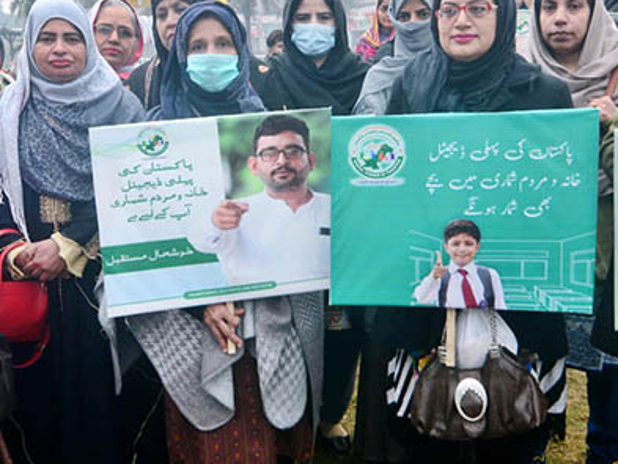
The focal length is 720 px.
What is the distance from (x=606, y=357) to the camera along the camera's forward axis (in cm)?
295

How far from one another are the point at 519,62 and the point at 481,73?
0.17 metres

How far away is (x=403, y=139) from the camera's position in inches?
84.0

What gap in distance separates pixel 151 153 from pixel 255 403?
95 centimetres

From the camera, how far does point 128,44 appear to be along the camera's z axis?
14.7 ft

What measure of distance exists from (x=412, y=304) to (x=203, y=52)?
3.84 feet

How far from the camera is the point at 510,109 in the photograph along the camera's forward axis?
2272 mm

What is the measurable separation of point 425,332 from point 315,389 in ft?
1.70

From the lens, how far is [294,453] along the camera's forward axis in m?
2.60

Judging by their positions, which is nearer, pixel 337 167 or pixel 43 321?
pixel 337 167

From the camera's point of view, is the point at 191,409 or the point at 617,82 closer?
the point at 191,409

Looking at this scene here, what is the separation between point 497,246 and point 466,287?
0.15 metres

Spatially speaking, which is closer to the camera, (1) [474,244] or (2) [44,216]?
(1) [474,244]

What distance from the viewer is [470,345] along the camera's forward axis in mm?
2190

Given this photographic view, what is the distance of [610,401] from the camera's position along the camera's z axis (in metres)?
3.07

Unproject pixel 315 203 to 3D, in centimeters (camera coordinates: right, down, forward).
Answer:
(2, -9, 235)

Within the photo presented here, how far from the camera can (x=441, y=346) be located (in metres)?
2.22

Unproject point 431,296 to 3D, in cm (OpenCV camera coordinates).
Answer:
(37, 20, 217)

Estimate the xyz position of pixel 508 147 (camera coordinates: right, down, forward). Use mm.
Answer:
(571, -243, 2091)

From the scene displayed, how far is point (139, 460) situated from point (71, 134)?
1.33 meters

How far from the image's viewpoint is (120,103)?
2.76m
